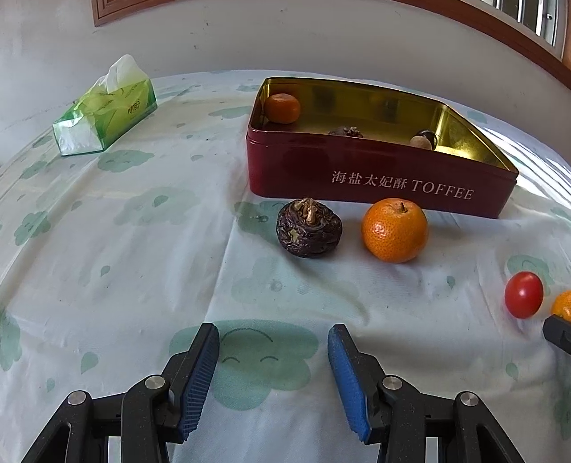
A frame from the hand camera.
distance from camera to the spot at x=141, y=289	13.8 cm
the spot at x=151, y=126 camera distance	30.6 cm
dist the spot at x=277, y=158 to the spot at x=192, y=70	65.6 cm
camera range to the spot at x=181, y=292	13.9 cm
